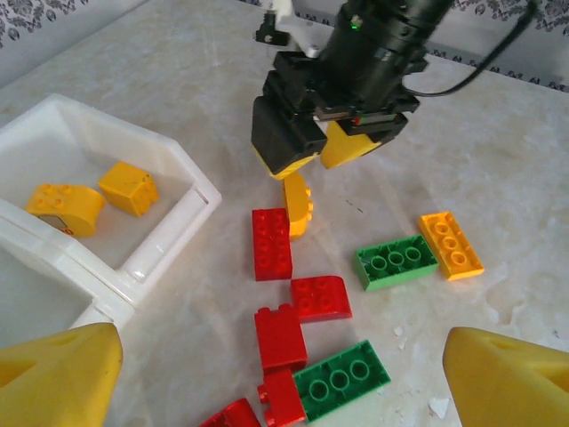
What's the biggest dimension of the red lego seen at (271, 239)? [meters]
~0.065 meters
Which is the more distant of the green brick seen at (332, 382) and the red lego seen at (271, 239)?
the red lego
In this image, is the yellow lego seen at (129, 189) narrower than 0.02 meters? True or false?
false
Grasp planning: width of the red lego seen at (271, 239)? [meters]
~0.031 meters
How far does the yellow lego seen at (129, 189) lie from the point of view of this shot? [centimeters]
~31.5 centimeters
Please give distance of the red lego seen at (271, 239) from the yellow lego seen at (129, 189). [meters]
~0.137 meters
